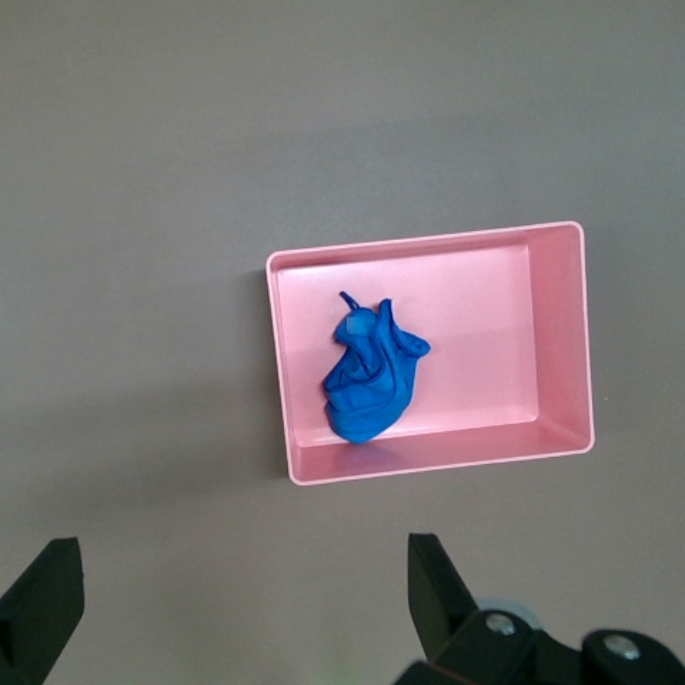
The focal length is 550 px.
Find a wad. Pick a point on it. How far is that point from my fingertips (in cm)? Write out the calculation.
Where the fingertips would meet: at (245, 545), depth ≈ 16.4 cm
Wad: at (371, 377), depth ≈ 62.0 cm
Ahead = object depth - fingertip depth = 62.0 - 16.4 = 45.6 cm
Right of the fingertips ≈ 11.2 cm
Down from the fingertips ≈ -2.3 cm
Distance = √(ahead² + right² + down²) = √(45.6² + 11.2² + (-2.3)²) = 47.0 cm
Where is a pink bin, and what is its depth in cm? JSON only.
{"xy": [493, 343], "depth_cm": 65.7}
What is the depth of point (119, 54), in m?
0.618
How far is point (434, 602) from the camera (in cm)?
12.2
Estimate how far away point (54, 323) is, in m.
0.648
